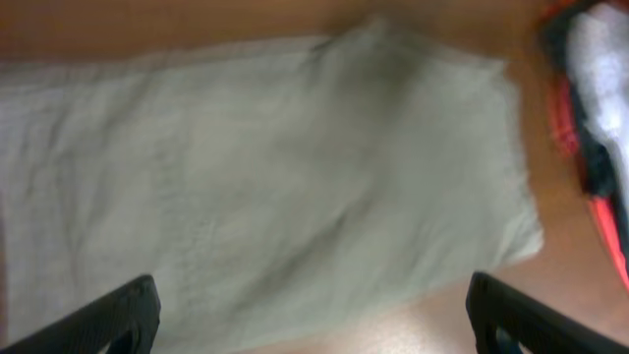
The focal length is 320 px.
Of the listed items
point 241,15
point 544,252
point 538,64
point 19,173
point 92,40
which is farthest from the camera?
point 538,64

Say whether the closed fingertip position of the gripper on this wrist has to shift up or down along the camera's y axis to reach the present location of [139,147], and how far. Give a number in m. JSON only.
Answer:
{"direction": "up", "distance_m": 0.060}

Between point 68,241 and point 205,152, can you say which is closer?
point 68,241

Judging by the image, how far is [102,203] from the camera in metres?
0.249

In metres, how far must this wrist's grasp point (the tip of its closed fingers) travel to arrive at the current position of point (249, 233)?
0.207

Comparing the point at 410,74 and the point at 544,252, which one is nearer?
the point at 410,74

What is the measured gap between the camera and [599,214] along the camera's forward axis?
1.788 feet

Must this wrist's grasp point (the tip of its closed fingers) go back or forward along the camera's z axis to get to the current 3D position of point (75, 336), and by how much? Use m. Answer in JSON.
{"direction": "back", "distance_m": 0.032}

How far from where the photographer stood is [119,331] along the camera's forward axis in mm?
77

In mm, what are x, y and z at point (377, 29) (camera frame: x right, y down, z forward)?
(79, -191, 408)

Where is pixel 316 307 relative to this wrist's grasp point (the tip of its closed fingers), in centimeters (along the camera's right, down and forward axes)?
(0.2, 9.0, 20.9)

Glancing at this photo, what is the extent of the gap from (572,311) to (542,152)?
24.1cm

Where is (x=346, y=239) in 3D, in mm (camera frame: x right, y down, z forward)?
(32, 64, 332)

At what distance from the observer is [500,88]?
1.620 feet

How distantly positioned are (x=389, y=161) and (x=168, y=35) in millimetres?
264

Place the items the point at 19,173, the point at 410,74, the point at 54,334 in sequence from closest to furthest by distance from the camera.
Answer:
the point at 54,334 → the point at 19,173 → the point at 410,74

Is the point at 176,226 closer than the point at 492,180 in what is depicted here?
Yes

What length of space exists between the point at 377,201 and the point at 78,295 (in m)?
0.281

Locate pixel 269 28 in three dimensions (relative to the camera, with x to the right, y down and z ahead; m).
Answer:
(-0.050, -0.162, 0.343)

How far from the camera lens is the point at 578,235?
507 mm

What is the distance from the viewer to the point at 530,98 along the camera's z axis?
1.715 feet

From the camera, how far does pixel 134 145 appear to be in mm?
266

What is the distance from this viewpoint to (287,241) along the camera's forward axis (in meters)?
0.306

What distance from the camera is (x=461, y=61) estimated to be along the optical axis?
1.530 ft

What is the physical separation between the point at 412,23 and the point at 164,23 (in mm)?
317

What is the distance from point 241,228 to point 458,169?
0.961 ft

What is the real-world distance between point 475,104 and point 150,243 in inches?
17.59
